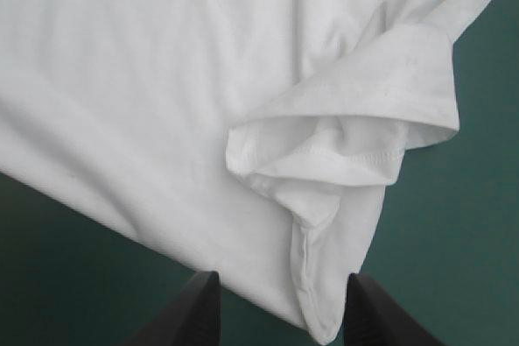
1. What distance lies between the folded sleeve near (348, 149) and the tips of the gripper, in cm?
16.4
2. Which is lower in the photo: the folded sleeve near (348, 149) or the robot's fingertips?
the robot's fingertips
